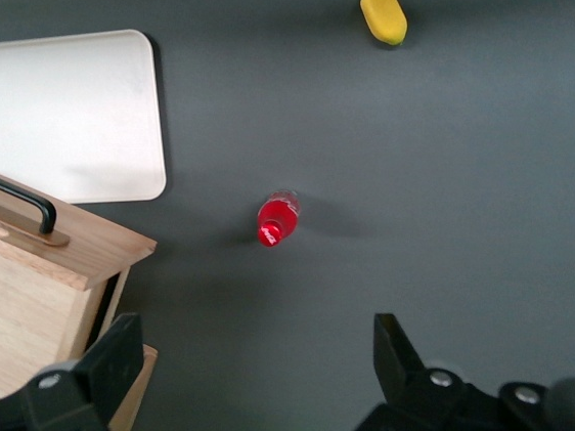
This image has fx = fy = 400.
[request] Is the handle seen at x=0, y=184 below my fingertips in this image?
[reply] No.
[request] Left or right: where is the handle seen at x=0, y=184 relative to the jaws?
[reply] Left!
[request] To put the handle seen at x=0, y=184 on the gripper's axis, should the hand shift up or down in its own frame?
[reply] Move the gripper up.
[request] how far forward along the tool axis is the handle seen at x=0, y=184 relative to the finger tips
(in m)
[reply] Looks like 0.234m.
